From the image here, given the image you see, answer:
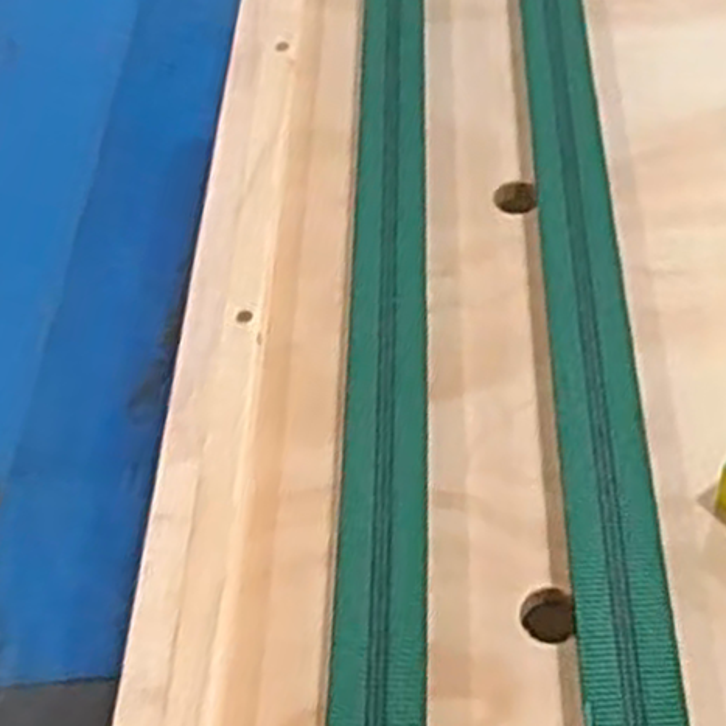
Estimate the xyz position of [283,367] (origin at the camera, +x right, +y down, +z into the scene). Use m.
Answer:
(-0.045, 0.003, 0.678)

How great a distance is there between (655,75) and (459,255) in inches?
8.44

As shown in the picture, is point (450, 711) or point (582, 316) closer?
point (450, 711)

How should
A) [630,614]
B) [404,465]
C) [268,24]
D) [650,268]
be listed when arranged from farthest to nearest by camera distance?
[268,24]
[650,268]
[404,465]
[630,614]

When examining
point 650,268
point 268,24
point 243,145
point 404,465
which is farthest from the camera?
point 268,24

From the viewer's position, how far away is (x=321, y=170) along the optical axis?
0.792 meters

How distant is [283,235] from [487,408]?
18.3 cm

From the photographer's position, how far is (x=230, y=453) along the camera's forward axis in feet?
2.059

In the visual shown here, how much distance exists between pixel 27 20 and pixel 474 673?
126.1 centimetres

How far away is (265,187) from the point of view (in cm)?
76.4

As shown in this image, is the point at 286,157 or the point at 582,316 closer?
the point at 582,316

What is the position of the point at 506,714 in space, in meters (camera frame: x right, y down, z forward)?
(0.064, 0.157, 0.532)

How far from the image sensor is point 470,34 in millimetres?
856

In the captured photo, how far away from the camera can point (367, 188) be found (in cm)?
73.1

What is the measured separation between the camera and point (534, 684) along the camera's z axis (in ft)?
1.764

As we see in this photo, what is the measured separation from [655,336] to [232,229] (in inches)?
10.34

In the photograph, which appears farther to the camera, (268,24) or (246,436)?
(268,24)

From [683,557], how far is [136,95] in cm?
99.7

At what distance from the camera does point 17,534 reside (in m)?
1.029

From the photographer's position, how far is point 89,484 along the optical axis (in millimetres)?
1048

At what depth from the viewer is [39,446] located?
1.106 m

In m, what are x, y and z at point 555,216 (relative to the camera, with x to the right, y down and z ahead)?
(0.113, -0.086, 0.694)

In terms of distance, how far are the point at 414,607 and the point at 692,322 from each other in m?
0.239
